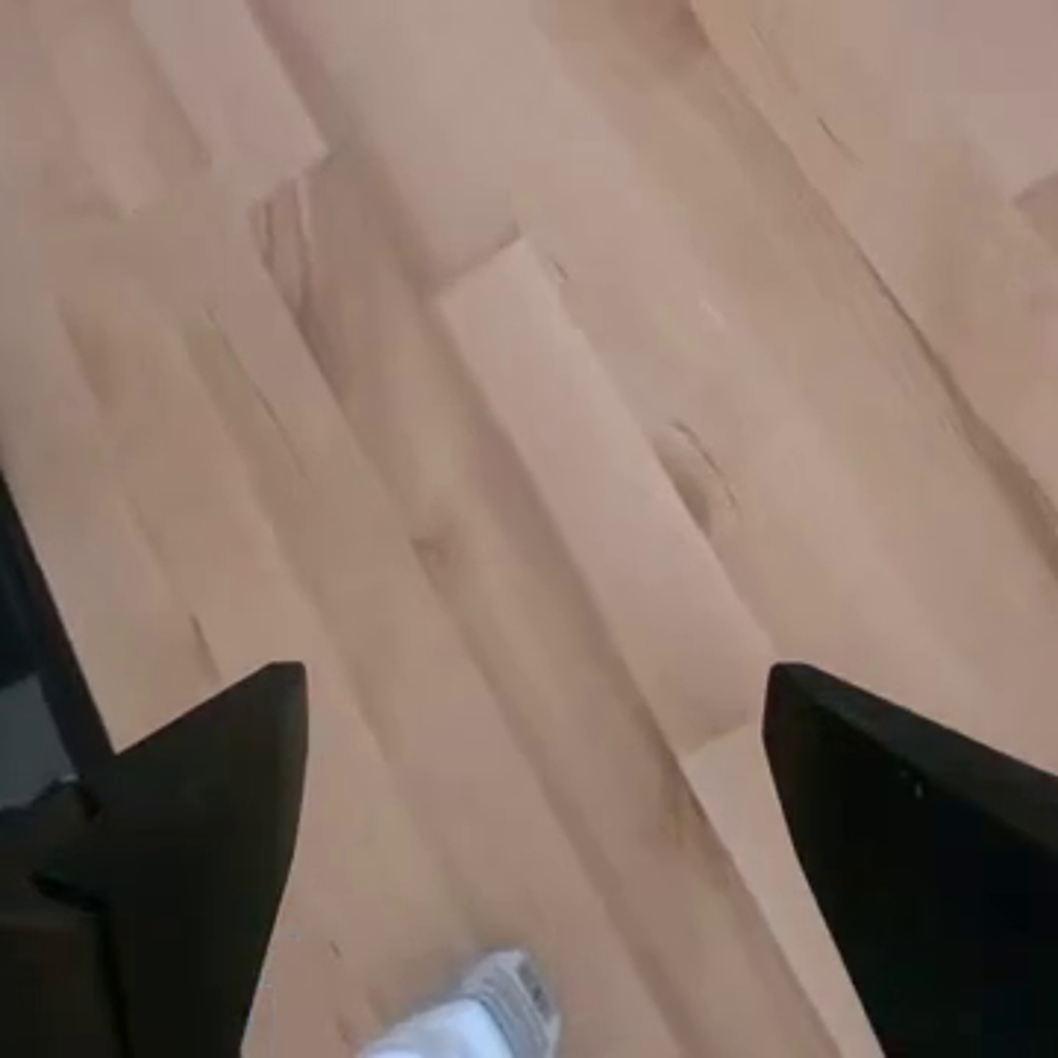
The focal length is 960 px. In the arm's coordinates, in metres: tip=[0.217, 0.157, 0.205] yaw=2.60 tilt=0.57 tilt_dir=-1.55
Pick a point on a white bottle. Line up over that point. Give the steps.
White bottle: pixel (495, 1018)
Spot straight below the gripper: (707, 665)
Gap right in the image ≈ -0.059 m
Gap up in the image ≈ -0.102 m
Image right, in the arm's axes = (cos(yaw), sin(yaw)) = (cos(2.60), sin(2.60)) = (-0.857, 0.516)
Image up, in the arm's axes = (-sin(yaw), cos(yaw)) = (-0.516, -0.857)
Move = gap right × image right + gap up × image up = -0.059 × (-0.857, 0.516) + (-0.102) × (-0.516, -0.857) = (0.103, 0.057) m
New position = tip + move = (0.217, 0.157) + (0.103, 0.057) = (0.320, 0.214) m
Length of the move = √(0.103² + 0.057²) = 0.118 m
Lined up to begin with (within 0.02 m)? 0.118 ≥ 0.02, so no
